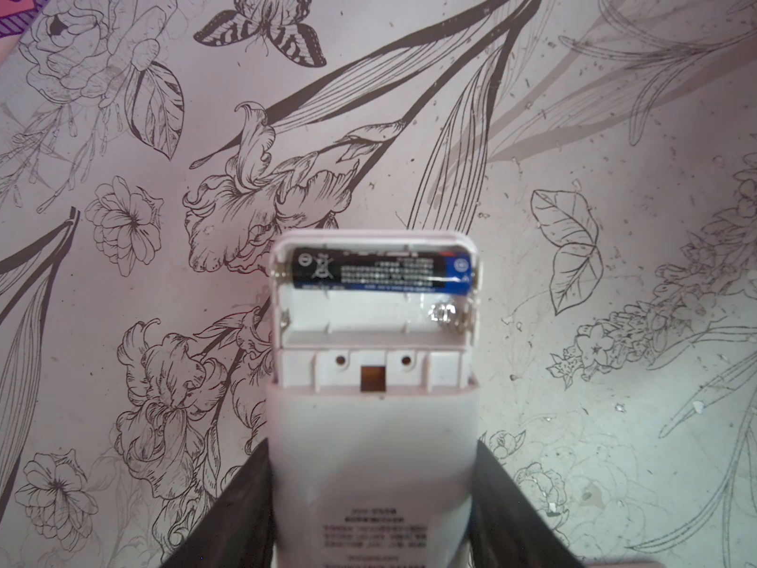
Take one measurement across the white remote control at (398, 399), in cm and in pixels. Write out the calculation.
Physical size ≈ 5.2 cm
Opposite edges: (266, 398), (478, 400)
Size in pixels = √((478 − 266)² + (400 − 398)²) = 212 px
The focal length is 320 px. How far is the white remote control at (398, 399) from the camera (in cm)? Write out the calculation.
Distance from the camera = focal length × physical size ÷ size in pixels = 320 × 5.2 ÷ 212 = 7.8 cm
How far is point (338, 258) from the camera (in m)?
0.077
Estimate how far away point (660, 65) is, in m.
0.177
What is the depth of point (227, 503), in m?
0.070
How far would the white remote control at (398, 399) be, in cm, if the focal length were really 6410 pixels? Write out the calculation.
Distance from the camera = focal length × physical size ÷ size in pixels = 6410 × 5.2 ÷ 212 = 157.2 cm
